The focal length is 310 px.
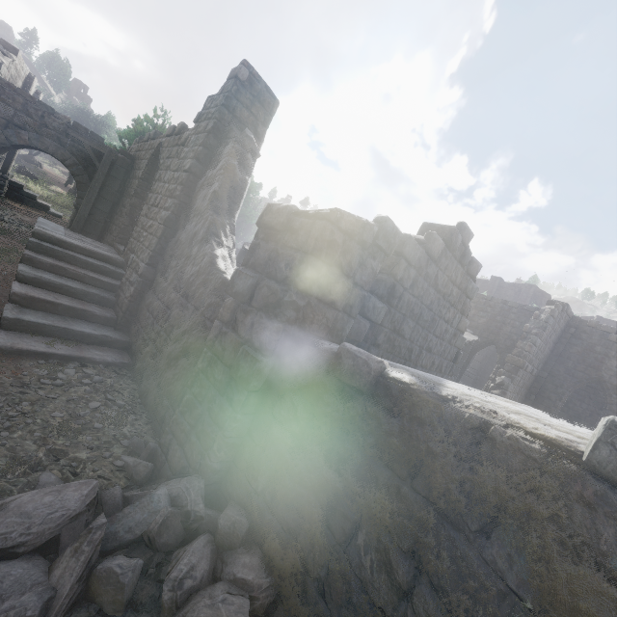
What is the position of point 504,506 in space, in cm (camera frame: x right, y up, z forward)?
(135, -136, 212)

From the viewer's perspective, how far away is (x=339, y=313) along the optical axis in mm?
4266

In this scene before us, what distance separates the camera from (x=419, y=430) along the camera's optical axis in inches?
103

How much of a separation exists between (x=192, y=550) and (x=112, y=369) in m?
4.93

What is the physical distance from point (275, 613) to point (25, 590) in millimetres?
2155

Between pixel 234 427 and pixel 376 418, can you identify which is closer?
pixel 376 418

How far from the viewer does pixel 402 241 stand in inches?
209

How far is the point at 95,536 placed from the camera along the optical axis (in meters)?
2.81

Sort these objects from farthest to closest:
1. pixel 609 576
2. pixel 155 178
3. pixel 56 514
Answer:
pixel 155 178
pixel 56 514
pixel 609 576

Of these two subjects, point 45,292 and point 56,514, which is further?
point 45,292

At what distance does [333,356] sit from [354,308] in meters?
1.19

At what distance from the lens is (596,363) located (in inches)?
648

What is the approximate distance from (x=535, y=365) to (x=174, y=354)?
59.5 feet

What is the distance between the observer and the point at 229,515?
3.49m

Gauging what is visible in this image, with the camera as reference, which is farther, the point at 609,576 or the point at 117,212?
the point at 117,212

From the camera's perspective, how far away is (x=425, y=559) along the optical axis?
2285mm

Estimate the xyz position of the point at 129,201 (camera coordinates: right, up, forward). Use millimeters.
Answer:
(-7192, 4284, 12406)

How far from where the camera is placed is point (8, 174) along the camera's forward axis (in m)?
17.9

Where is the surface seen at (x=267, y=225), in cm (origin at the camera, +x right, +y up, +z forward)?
(-57, 115, 426)

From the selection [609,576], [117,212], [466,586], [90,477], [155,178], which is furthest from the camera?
[117,212]

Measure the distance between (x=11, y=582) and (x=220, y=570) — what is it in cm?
172

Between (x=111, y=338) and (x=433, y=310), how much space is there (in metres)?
7.53

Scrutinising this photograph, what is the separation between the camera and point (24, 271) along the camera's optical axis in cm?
702
